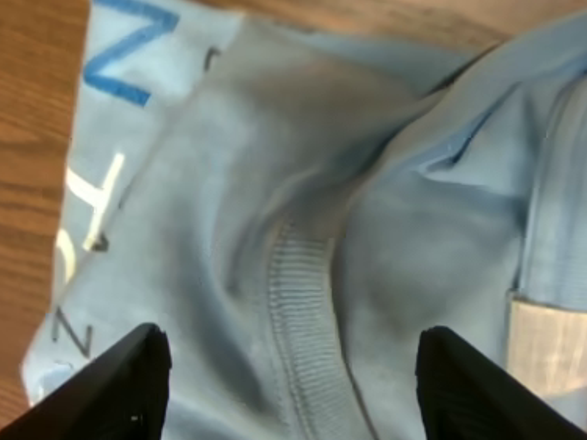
How much does the wrist need to advance for the fingertips to be even with the grey garment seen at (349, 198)? [millimetres]
77 mm

Work out how far left or right the grey garment is from the claw. [millimetres]
19 mm right

